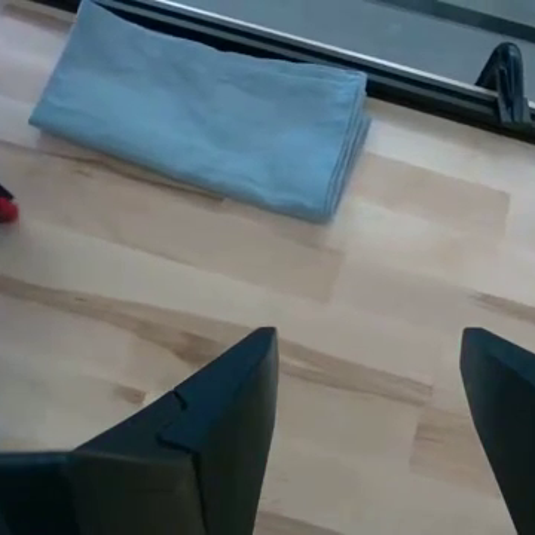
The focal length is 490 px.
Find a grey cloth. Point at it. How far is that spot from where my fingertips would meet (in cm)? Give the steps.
Where the fingertips would meet: at (382, 347), depth ≈ 10.9 cm
Grey cloth: at (208, 110), depth ≈ 38.4 cm
Ahead = object depth - fingertip depth = 38.4 - 10.9 = 27.5 cm
Right of the fingertips ≈ -11.1 cm
Down from the fingertips ≈ -14.1 cm
Straight-line distance = √(ahead² + right² + down²) = √(27.5² + (-11.1)² + (-14.1)²) = 32.8 cm
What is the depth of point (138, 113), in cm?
37.4
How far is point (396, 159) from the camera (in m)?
0.390
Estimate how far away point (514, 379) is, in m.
0.082
